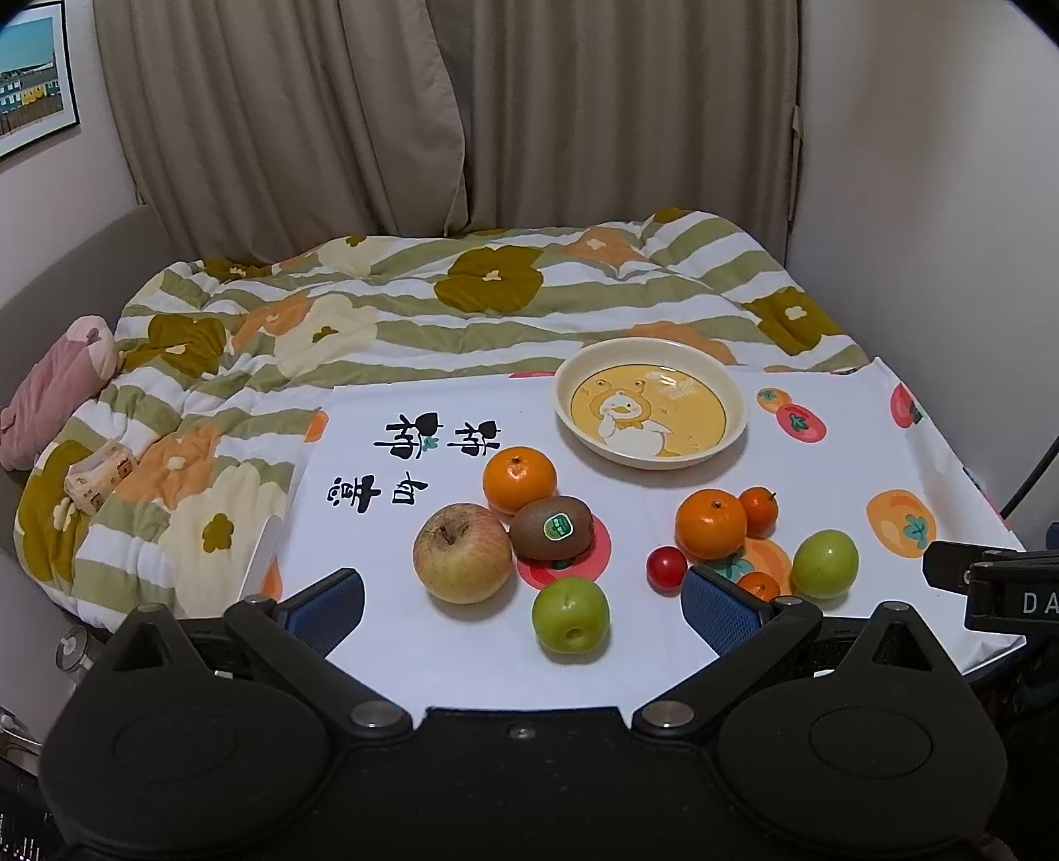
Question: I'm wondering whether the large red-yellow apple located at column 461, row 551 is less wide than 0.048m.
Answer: No

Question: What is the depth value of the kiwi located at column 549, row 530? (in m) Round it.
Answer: The kiwi located at column 549, row 530 sits about 0.37m away.

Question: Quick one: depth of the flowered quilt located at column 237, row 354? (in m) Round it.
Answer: Roughly 1.01m from the viewpoint.

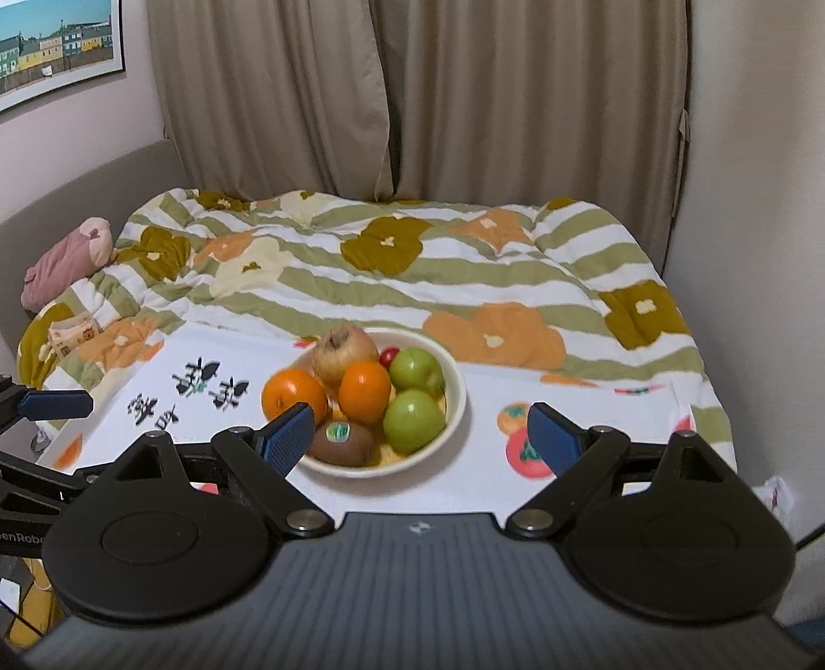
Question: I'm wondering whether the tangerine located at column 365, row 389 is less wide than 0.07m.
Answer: Yes

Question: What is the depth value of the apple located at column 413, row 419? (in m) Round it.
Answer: The apple located at column 413, row 419 sits about 0.33m away.

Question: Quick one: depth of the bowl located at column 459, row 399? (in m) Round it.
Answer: Roughly 0.37m from the viewpoint.

